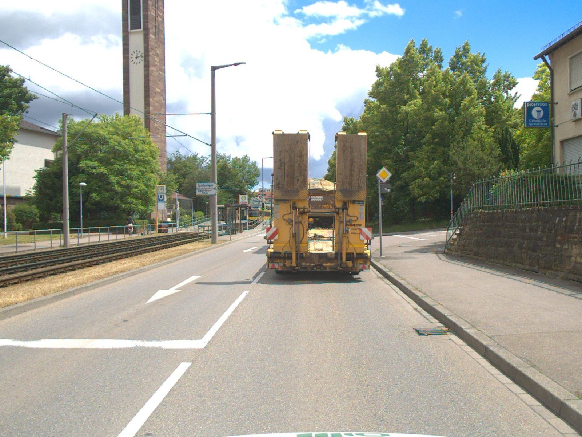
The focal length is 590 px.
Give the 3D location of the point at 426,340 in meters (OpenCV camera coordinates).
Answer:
(1.75, 1.49, 7.51)

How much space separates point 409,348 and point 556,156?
19.9m

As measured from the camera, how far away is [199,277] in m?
15.2

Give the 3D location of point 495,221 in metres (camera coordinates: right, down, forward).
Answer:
(5.91, 0.07, 16.73)

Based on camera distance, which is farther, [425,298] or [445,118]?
[445,118]

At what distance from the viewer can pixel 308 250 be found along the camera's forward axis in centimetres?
1394

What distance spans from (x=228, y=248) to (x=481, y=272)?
16.2 metres

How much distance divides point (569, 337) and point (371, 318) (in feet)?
10.3

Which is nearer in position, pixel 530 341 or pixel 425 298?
pixel 530 341

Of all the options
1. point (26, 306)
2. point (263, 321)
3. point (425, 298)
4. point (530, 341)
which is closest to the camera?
point (530, 341)

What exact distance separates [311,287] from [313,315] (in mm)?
3795

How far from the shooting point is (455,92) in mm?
44667

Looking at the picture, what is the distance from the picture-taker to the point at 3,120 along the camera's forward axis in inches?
1057

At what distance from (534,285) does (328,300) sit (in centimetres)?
402

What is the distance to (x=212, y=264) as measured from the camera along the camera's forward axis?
19.2 m

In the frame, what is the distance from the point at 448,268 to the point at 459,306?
6.50 meters

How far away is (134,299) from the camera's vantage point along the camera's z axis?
11130 millimetres

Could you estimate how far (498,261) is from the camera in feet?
52.3

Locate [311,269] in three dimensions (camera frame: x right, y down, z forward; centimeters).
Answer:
(49, 117, 1414)

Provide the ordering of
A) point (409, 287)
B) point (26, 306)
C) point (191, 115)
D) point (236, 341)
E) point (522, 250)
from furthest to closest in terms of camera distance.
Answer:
1. point (191, 115)
2. point (522, 250)
3. point (409, 287)
4. point (26, 306)
5. point (236, 341)

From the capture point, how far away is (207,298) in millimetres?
11284

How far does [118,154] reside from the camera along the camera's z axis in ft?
195
